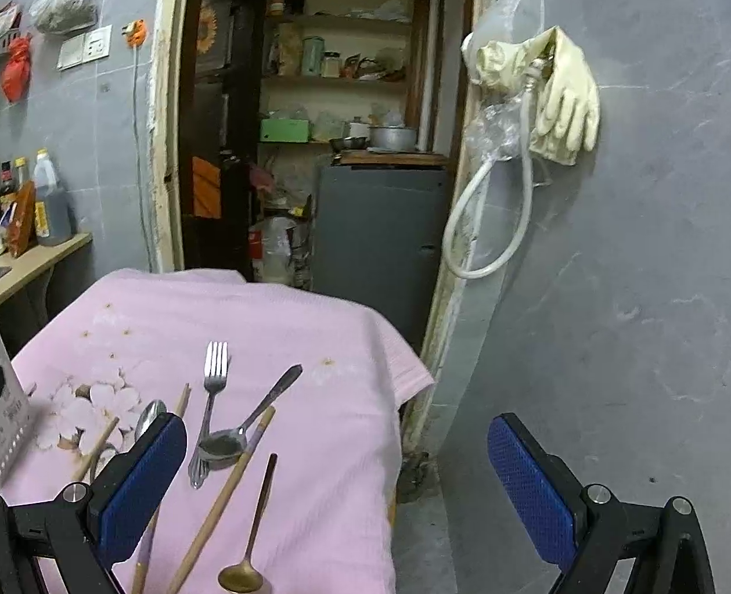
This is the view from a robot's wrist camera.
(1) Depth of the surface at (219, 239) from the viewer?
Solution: 1546 mm
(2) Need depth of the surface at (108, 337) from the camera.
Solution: 375 mm
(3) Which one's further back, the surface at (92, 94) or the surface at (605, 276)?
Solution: The surface at (92, 94)
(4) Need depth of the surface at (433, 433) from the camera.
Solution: 1097 mm
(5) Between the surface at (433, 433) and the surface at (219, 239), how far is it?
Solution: 1236 mm
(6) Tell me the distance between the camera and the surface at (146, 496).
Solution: 67 mm
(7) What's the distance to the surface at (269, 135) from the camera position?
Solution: 1684 mm
